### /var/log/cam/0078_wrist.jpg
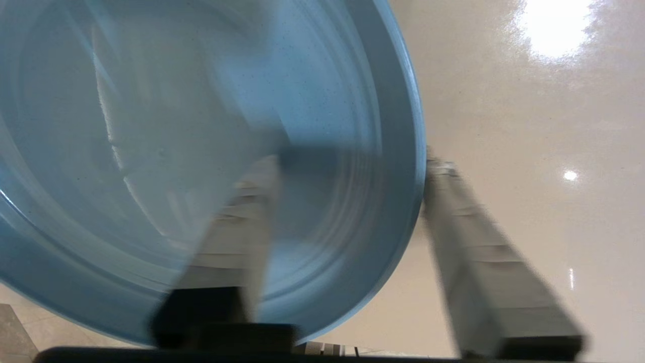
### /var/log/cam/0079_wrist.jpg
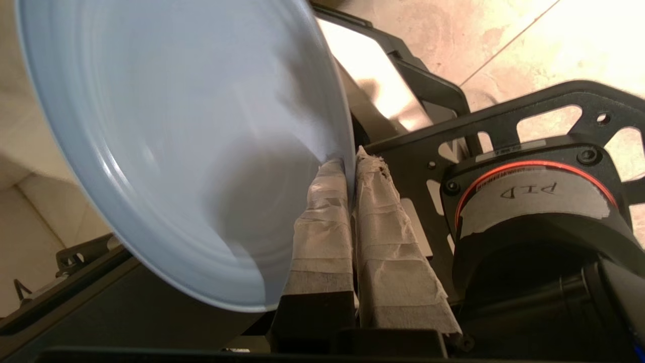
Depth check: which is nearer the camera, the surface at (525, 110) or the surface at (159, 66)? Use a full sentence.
Weighing the surface at (525, 110) against the surface at (159, 66) for camera distance, the nearer is the surface at (159, 66).
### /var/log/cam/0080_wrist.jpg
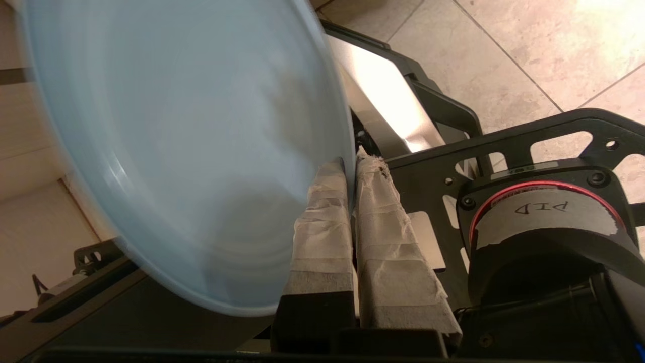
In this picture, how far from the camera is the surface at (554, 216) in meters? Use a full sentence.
Looking through the camera, the surface at (554, 216) is about 0.212 metres away.
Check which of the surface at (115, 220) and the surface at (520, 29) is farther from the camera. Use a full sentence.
Seen from the camera, of the surface at (115, 220) and the surface at (520, 29) the further one is the surface at (520, 29).
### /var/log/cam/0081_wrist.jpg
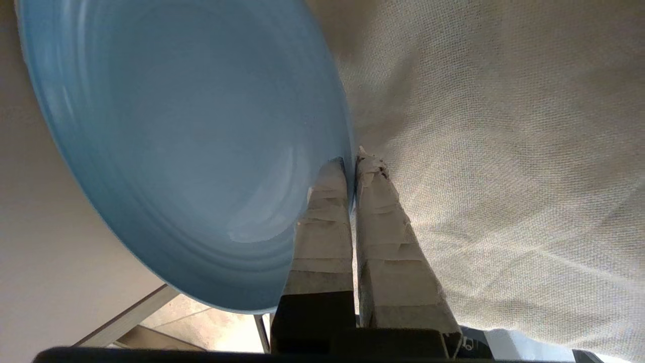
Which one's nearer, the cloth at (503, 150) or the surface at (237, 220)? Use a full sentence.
Measured from the camera, the closer of the cloth at (503, 150) and the surface at (237, 220) is the cloth at (503, 150).
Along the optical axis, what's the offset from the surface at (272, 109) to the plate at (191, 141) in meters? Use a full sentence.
From the viewpoint, the plate at (191, 141) is farther than the surface at (272, 109) by approximately 0.034 metres.
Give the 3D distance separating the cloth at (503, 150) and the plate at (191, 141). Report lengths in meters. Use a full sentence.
Taking depth into account, the cloth at (503, 150) and the plate at (191, 141) are 0.167 metres apart.
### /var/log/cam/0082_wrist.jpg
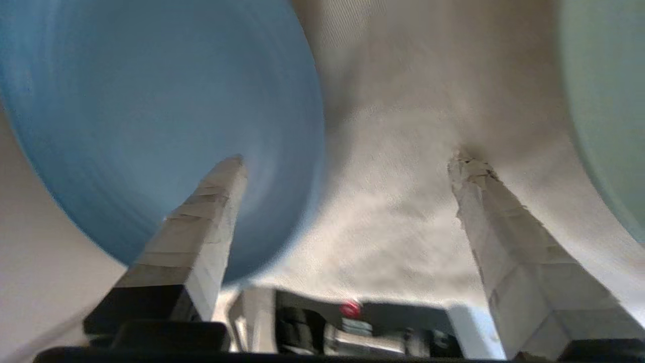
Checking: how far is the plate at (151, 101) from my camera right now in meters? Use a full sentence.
The distance from the camera to the plate at (151, 101) is 0.180 metres.
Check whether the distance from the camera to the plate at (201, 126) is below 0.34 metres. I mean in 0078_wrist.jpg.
yes
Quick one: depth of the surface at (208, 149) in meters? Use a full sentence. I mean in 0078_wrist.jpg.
The surface at (208, 149) has a depth from the camera of 0.164 metres.
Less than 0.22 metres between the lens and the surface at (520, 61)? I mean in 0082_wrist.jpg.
yes
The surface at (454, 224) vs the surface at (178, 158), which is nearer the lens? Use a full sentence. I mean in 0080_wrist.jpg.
For the surface at (454, 224) versus the surface at (178, 158), closer to the camera is the surface at (178, 158).
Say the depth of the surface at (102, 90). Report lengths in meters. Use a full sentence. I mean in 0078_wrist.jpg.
Along the camera's viewing axis, the surface at (102, 90) is 0.158 metres out.
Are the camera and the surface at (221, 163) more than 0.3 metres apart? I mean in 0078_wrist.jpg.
no
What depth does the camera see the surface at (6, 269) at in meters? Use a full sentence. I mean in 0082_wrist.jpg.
As far as I can tell, the surface at (6, 269) is 0.207 metres from the camera.
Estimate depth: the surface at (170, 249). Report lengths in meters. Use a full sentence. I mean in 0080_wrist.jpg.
The surface at (170, 249) lies at roughly 0.210 metres from the camera.
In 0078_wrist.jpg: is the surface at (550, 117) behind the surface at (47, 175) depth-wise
no
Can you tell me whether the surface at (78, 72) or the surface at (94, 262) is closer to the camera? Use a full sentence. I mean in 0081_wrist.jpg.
Weighing the surface at (78, 72) against the surface at (94, 262) for camera distance, the nearer is the surface at (78, 72).
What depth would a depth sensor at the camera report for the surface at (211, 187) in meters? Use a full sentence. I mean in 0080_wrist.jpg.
The estimated depth of the surface at (211, 187) from the camera is 0.209 metres.
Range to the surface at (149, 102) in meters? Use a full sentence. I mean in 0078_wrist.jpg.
The camera sees the surface at (149, 102) at a depth of 0.160 metres.
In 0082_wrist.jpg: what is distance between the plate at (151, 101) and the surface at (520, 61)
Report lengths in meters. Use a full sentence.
Taking depth into account, the plate at (151, 101) and the surface at (520, 61) are 0.181 metres apart.
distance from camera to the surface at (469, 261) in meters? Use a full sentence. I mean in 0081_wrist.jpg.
Looking through the camera, the surface at (469, 261) is about 0.151 metres away.
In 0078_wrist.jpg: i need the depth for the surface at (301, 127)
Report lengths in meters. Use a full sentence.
The z-distance from the camera to the surface at (301, 127) is 0.148 metres.
